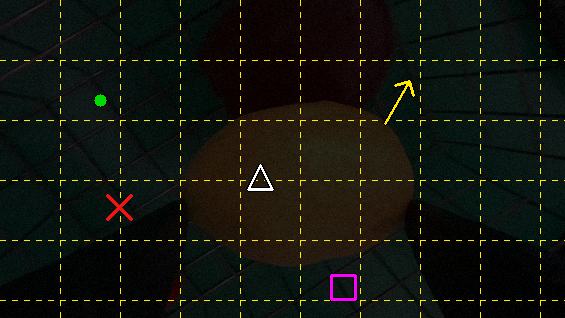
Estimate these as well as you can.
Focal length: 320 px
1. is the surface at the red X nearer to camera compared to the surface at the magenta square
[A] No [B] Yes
B
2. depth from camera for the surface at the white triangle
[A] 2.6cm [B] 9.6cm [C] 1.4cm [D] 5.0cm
B
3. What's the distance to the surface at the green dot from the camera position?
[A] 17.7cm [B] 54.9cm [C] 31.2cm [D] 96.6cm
A
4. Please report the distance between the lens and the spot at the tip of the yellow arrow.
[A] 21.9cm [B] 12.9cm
A
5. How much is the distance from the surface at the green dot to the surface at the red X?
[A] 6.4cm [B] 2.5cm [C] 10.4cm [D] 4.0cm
A
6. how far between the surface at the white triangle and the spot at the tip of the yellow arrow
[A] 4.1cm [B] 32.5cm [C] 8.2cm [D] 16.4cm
D
